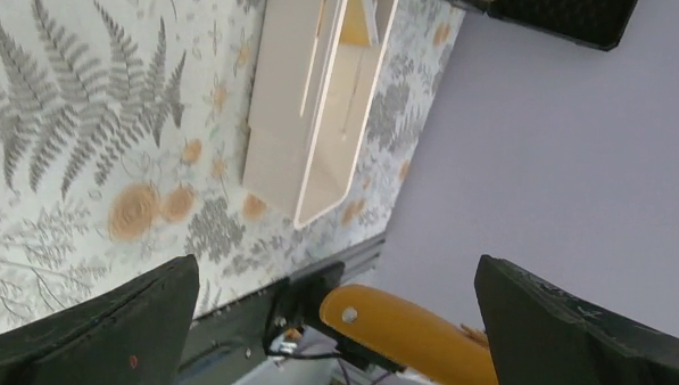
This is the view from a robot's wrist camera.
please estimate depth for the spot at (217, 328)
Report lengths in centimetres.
about 47.3 centimetres
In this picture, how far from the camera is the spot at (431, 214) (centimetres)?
about 91.5 centimetres
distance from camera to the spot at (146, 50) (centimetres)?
about 27.4 centimetres
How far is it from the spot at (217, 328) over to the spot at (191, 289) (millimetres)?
about 356 millimetres
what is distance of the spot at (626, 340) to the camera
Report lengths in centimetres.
about 8.0 centimetres
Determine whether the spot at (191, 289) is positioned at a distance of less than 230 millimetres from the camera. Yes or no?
yes
